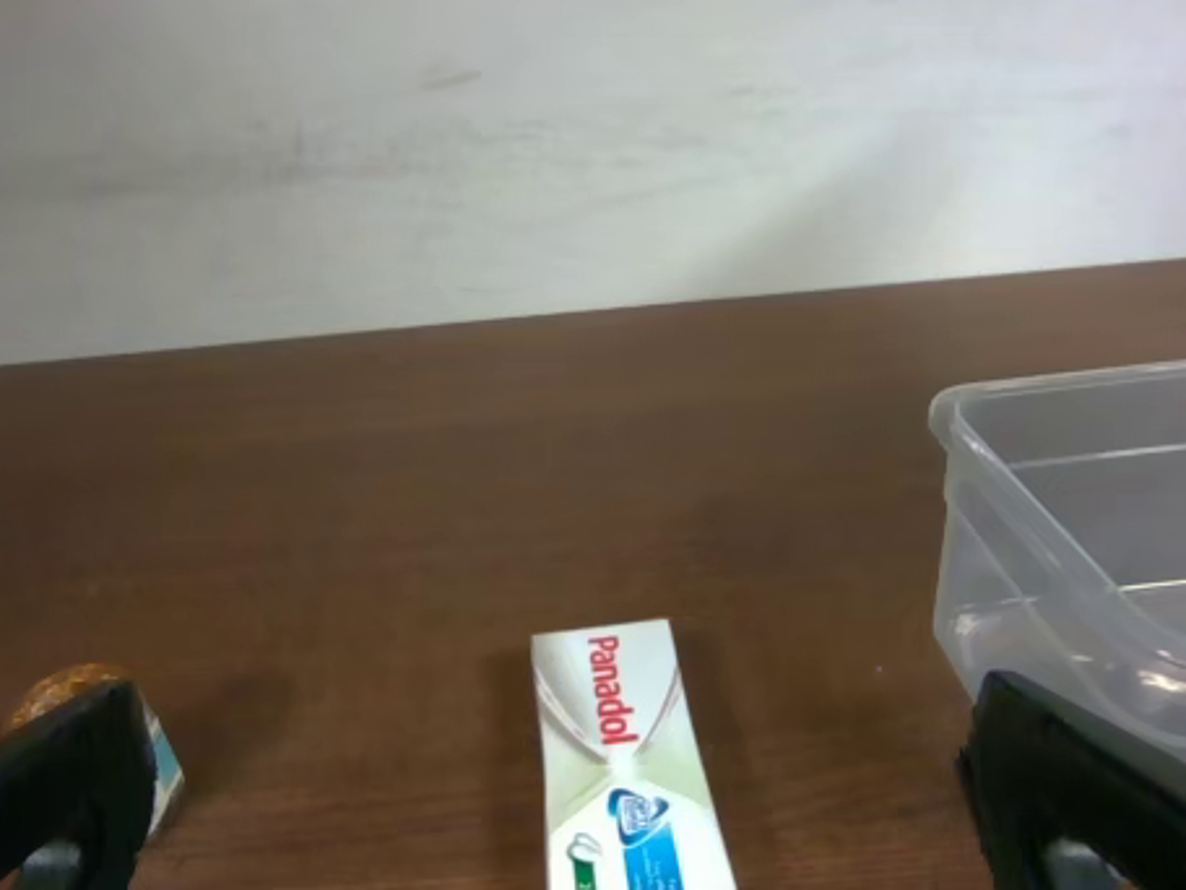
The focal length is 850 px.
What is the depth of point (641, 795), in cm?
24.2
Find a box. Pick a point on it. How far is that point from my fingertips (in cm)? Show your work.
Where the fingertips would meet: pixel (558, 723), depth ~ 9.5 cm
Box: pixel (630, 808), depth ~ 23.9 cm
Ahead = object depth - fingertip depth = 23.9 - 9.5 = 14.4 cm
Right of the fingertips ~ 1.9 cm
Down from the fingertips ~ 7.5 cm
Total distance = sqrt(ahead**2 + right**2 + down**2) = sqrt(14.4**2 + 1.9**2 + 7.5**2) = 16.3 cm
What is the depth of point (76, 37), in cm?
51.0
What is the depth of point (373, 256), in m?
0.588
